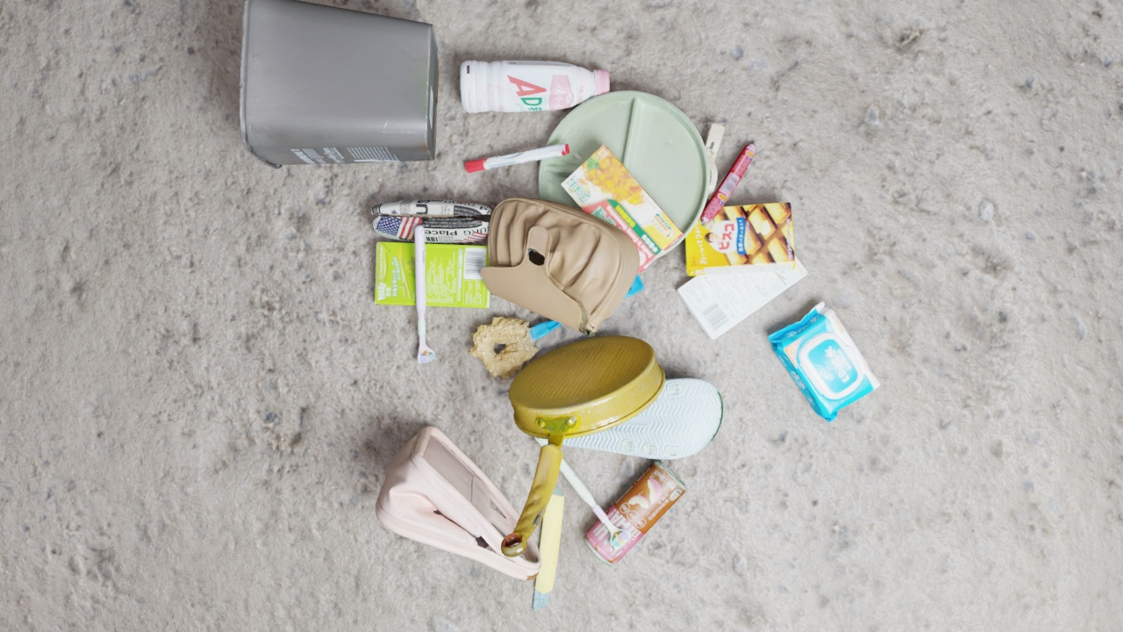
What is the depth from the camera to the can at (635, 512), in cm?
107.5
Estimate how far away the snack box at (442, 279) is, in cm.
109.8
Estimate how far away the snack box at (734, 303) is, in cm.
108.8
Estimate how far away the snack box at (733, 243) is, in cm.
106.2
